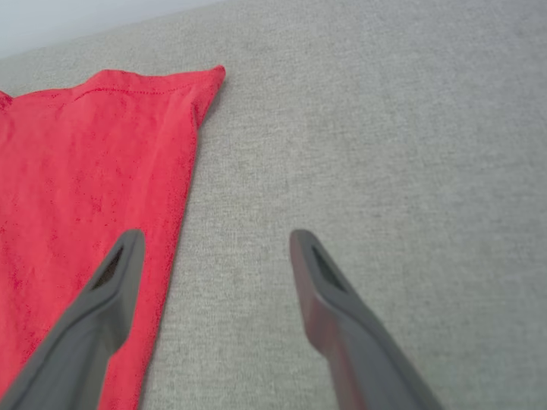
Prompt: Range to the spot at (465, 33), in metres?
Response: About 0.274 m.

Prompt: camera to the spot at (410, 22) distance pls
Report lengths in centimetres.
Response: About 28.9 cm.

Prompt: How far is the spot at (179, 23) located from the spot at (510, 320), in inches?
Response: About 13.5 in.

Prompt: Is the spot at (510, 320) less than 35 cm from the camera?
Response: Yes.

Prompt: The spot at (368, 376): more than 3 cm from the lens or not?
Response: Yes.

